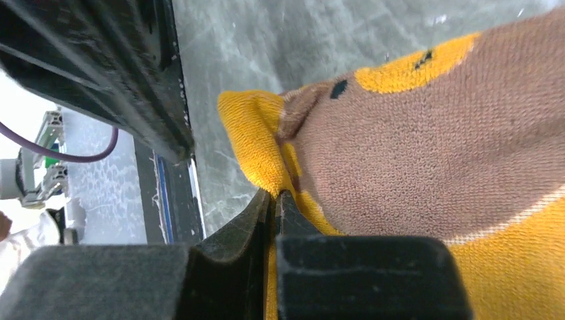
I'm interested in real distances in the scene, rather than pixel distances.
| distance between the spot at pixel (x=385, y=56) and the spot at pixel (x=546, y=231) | 9.4 cm |
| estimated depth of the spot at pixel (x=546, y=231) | 9.1 cm |
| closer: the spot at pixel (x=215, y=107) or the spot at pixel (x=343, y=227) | The spot at pixel (x=343, y=227) |
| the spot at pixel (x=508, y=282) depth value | 9.8 cm |
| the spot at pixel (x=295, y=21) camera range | 17.6 cm |
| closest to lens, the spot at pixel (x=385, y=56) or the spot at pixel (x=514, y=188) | The spot at pixel (x=514, y=188) |
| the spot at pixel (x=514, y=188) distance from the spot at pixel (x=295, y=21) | 14.3 cm |
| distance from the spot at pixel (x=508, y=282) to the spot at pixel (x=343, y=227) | 6.3 cm |
